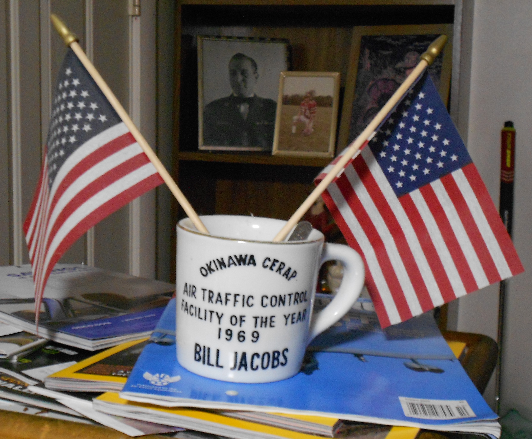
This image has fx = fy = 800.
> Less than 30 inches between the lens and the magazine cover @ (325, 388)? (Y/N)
Y
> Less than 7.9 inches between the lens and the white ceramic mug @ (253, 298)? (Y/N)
N
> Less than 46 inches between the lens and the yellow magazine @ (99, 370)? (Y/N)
Y
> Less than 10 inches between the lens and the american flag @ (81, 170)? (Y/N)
N
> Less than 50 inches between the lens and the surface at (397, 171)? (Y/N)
Y
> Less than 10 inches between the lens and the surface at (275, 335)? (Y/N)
N
